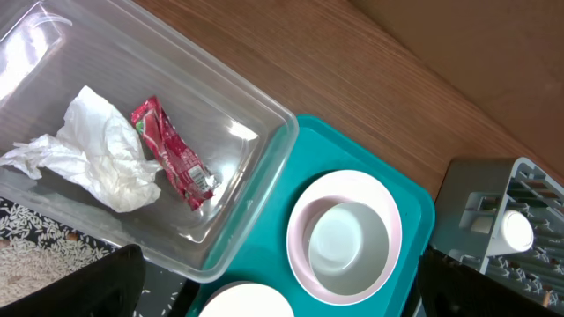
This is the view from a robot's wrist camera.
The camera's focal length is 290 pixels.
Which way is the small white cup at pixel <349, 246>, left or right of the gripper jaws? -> right
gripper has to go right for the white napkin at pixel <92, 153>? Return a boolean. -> false
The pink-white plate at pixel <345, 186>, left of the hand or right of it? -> right
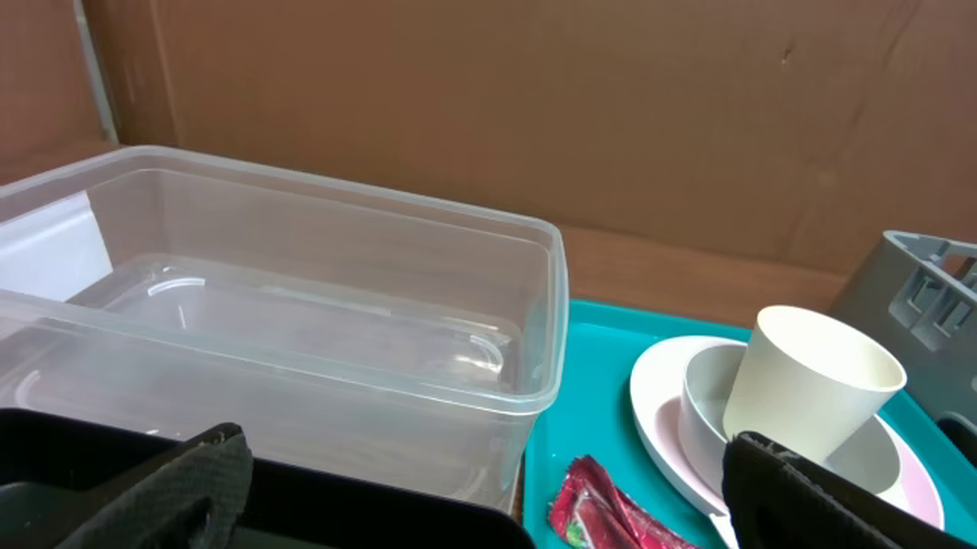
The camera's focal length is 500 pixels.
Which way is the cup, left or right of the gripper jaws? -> right
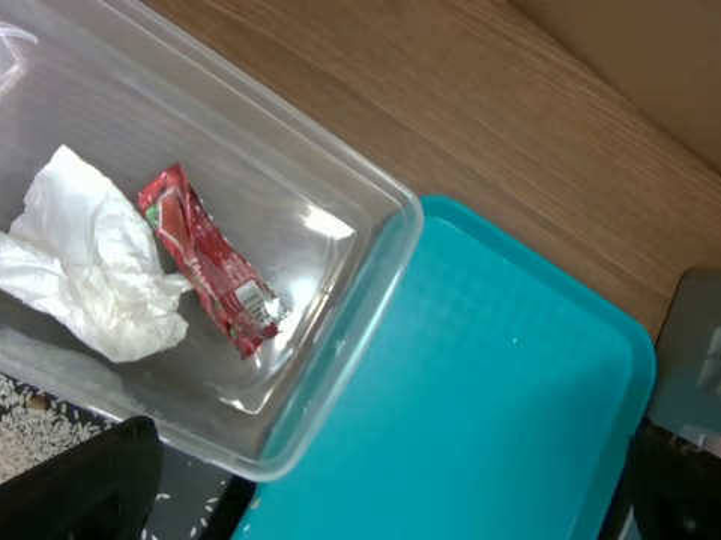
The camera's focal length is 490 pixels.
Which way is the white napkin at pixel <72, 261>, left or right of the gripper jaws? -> left
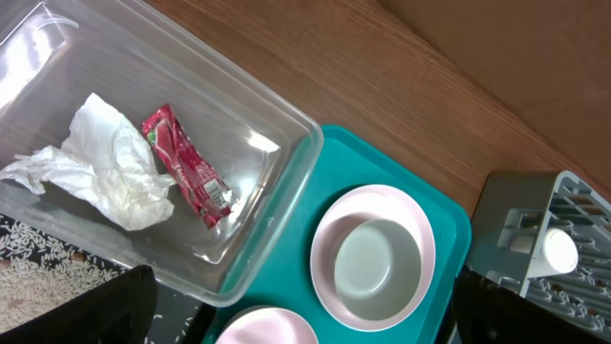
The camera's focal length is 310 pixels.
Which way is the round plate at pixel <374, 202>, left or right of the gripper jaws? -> right
